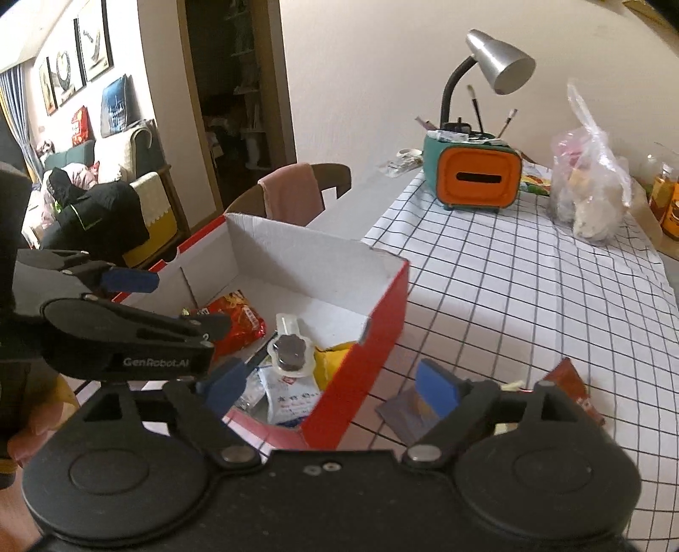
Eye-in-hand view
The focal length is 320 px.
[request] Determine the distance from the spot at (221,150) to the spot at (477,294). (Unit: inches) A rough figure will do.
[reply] 134 in.
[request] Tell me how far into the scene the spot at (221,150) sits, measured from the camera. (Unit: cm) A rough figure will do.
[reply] 310 cm.
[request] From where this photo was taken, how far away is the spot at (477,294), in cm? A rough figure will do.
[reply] 44 cm.
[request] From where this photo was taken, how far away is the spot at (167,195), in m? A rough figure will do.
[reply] 1.69 m.
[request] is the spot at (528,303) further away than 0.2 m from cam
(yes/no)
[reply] Yes.
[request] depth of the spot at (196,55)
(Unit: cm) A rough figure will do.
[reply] 211 cm.
